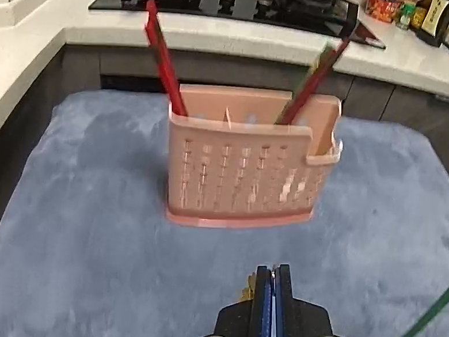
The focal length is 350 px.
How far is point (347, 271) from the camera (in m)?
0.410
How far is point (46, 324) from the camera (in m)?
0.275
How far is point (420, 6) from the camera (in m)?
1.078
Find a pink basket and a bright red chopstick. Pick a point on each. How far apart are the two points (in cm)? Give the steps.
Pink basket: pixel (238, 169), depth ≈ 36.1 cm
Bright red chopstick: pixel (152, 29), depth ≈ 27.4 cm
Offset in the image plane ≈ 13.8 cm
Depth offset = 36.1 - 27.4 = 8.7 cm
Total distance = √(offset in the image plane² + depth offset²) = √(13.8² + 8.7²) = 16.3 cm
